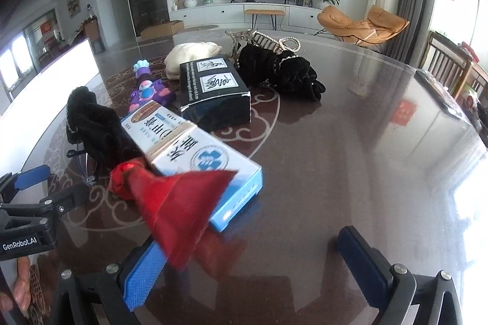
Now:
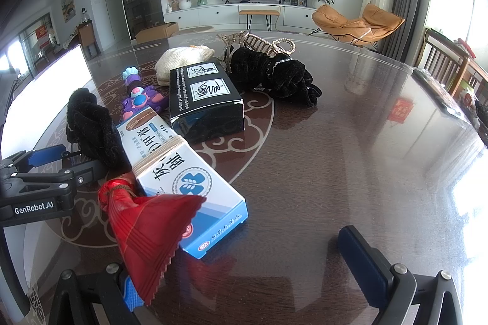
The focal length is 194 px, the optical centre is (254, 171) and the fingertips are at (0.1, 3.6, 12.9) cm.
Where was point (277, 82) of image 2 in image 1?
[283, 77]
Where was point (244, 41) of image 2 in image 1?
[251, 38]
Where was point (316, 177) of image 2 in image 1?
[319, 166]
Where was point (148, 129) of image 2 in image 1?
[155, 119]
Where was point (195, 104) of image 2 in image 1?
[204, 95]
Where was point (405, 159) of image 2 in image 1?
[407, 161]
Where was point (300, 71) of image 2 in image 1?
[305, 67]
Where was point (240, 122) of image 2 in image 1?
[247, 114]
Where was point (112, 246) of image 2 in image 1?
[123, 228]
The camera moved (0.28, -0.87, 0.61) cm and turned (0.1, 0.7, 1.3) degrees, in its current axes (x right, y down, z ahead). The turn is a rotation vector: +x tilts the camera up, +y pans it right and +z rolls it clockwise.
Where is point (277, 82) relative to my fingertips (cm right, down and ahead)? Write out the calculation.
In image 1: (283, 77)
Lens distortion: small
Without the rotation = (283, 77) rotated by (-0.1, -0.7, -1.3) degrees = (278, 77)
Shift in y = 77 − 82 = -5 px, too small to triangulate
Depth ≈ 16.9 cm
Right of the camera ≈ 2.2 cm
Down from the camera ≈ -8.4 cm
Offset = (right, down, depth) − fingertips = (2.2, -8.4, 16.9) − (0.1, 3.6, 12.9) = (2.1, -12.0, 4.0) cm
Is that point where the fingertips would close? no
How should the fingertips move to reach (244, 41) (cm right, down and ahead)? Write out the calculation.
In image 1: (251, 38)
Lens distortion: too large to triangulate
Depth ≈ 20.5 cm
Right of the camera ≈ -1.3 cm
Down from the camera ≈ -16.4 cm
Offset = (right, down, depth) − fingertips = (-1.3, -16.4, 20.5) − (0.1, 3.6, 12.9) = (-1.4, -20.0, 7.6) cm
Is that point where the fingertips would close? no
